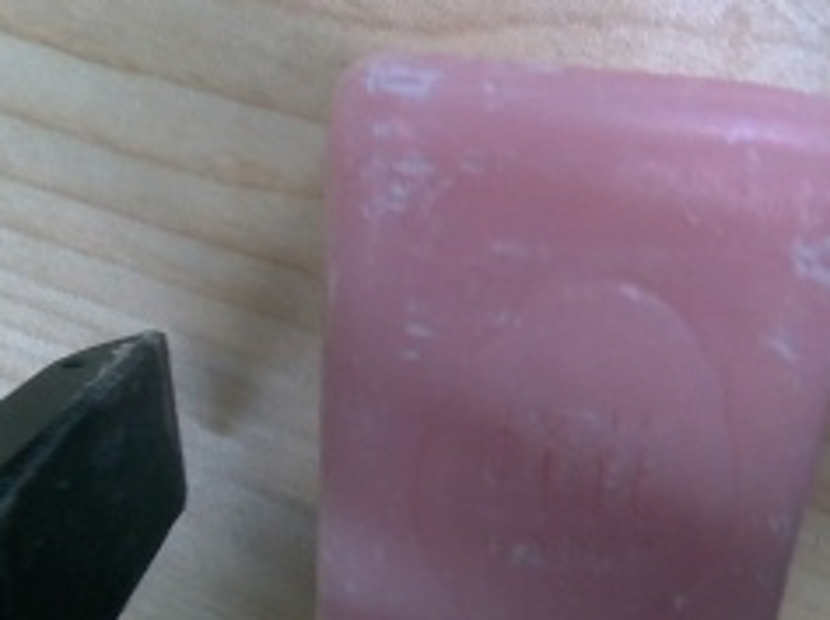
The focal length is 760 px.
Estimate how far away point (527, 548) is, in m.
0.07
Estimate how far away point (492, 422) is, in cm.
6.9
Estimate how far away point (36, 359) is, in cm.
9.8
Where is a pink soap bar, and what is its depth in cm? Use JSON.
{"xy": [600, 225], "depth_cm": 6.4}
